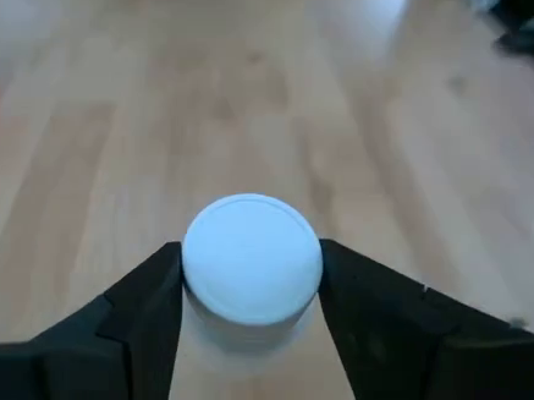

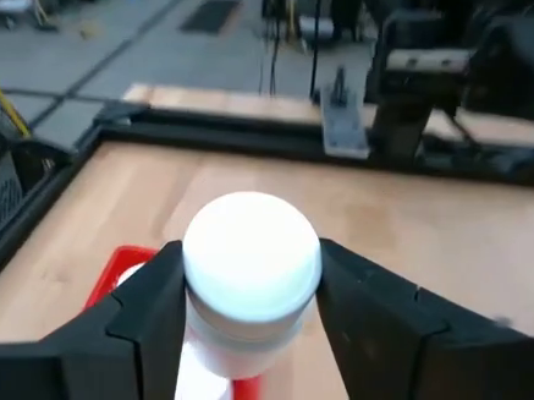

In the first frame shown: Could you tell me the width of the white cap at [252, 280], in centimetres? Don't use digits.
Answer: three centimetres
